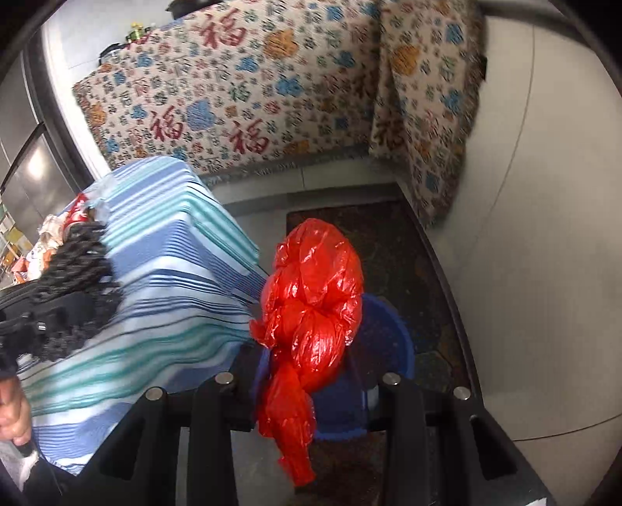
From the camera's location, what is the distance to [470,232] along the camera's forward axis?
1.398 feet

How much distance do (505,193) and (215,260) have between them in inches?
19.21

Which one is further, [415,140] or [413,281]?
[413,281]

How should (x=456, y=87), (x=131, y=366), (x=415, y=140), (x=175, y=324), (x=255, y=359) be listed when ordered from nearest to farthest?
(x=255, y=359) → (x=131, y=366) → (x=175, y=324) → (x=456, y=87) → (x=415, y=140)

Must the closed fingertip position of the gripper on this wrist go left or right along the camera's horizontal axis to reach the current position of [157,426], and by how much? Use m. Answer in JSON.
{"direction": "left", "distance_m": 0.044}

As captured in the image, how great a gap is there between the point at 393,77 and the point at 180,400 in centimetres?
66.9

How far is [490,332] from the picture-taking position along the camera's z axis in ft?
1.25

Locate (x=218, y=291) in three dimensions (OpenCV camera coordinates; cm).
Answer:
(-12.3, 3.2, 31.5)

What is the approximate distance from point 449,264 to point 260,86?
27.08 inches

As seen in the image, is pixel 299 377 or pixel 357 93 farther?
pixel 357 93

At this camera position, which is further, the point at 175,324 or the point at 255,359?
the point at 175,324

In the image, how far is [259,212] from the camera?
933 mm

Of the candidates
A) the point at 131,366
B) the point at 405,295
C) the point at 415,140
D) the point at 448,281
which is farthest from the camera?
the point at 405,295

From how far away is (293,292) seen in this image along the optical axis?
0.12 meters

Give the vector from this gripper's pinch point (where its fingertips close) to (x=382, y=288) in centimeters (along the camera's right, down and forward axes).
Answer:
(21.9, 2.4, 56.3)

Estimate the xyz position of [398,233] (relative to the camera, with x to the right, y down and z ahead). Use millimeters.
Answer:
(322, -123, 809)

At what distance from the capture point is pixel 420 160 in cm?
49.0

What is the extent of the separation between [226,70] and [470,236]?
72.1 cm

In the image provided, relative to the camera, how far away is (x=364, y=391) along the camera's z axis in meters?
0.07

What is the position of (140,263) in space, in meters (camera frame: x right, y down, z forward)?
(-0.185, -0.005, 0.220)

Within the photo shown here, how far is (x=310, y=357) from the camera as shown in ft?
0.31

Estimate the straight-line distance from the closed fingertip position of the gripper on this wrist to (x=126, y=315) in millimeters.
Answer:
184

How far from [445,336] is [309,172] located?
0.67 m

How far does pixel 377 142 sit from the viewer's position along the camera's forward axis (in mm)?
595

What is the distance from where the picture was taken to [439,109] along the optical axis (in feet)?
1.16

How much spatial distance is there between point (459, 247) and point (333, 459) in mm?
578

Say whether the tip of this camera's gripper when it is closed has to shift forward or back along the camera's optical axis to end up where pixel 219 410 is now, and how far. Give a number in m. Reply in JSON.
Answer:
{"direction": "back", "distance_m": 0.071}
